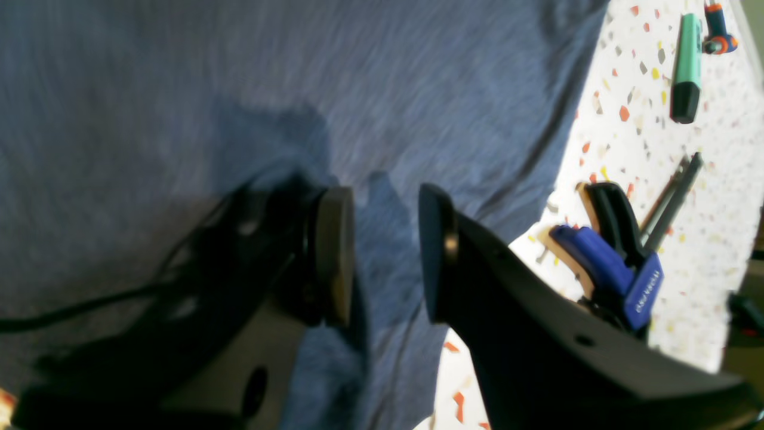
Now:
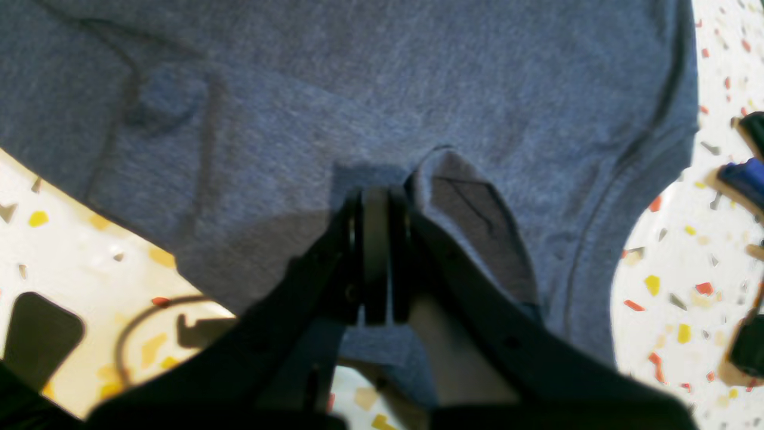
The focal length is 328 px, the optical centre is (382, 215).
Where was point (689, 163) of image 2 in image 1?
[537, 222]
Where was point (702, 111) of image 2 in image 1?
[560, 173]
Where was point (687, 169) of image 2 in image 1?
[533, 226]
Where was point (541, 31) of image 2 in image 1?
[445, 48]
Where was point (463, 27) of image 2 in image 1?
[360, 10]
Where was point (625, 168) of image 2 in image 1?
[487, 213]
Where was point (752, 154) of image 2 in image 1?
[588, 220]
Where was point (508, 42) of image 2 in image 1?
[408, 47]
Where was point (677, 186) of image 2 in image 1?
[524, 237]
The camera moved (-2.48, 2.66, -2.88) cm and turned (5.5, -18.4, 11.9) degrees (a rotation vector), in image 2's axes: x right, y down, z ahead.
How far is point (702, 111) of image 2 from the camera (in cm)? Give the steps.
Same point in image 1: (560, 173)
Lens distortion: small
Without the rotation = (560, 173) rotated by (-5.5, 18.4, -11.9) degrees = (712, 140)
Disparity in y = 140 - 111 = 29 px
Pixels from centre = 140 - 215 = -75 px
Depth = (focal length * move down - pixels from centre * move ahead) / disparity = (328 * 2.66 - (-75) * (-2.88)) / 29 = (872.48 - 216) / 29 = 656.48 / 29 = 22.6 cm
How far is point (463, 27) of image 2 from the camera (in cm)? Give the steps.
Same point in image 1: (360, 10)
Lens distortion: small
Without the rotation = (360, 10) rotated by (-5.5, 18.4, -11.9) degrees = (427, 47)
Disparity in x = 427 - 463 = -36 px
Pixels from centre = 427 - 382 = 45 px
Depth = (focal length * move right - pixels from centre * move ahead) / disparity = (328 * (-2.48) - 45 * (-2.88)) / (-36) = (-813.44 - (-129.6)) / (-36) = -683.84 / (-36) = 19.0 cm
